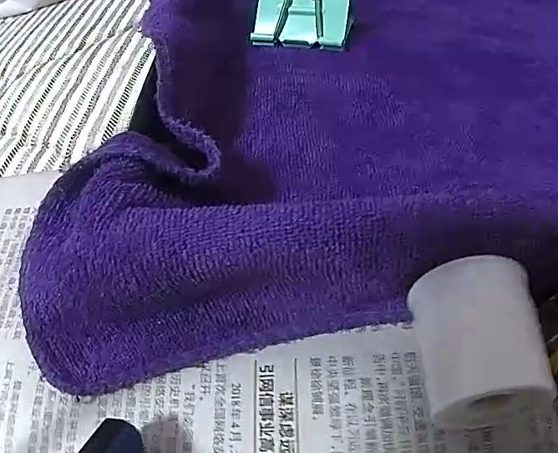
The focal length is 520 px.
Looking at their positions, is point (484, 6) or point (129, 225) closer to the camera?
point (129, 225)

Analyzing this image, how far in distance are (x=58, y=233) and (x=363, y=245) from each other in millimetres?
71

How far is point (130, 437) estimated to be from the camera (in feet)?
0.339

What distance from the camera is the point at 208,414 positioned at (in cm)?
11.8

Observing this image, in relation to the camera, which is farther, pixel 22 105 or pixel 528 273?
pixel 22 105

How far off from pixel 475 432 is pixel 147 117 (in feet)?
0.403

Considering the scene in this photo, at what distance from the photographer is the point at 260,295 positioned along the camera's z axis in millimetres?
116

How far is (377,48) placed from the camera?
0.697ft

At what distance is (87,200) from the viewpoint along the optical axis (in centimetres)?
11.4

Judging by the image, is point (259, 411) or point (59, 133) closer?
point (259, 411)

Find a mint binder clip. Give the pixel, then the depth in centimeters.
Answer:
(303, 17), 21.2 centimeters

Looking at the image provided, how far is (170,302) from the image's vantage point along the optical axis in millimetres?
113

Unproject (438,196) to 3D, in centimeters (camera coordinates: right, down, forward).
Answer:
(3.4, -0.7, 10.6)

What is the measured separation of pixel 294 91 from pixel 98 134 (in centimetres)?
8.2

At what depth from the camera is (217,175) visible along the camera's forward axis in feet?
0.452

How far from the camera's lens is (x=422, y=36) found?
0.218 m

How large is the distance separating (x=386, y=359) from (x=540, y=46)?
0.179 metres

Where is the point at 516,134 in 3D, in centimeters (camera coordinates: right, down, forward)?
(8.4, -3.5, 16.9)
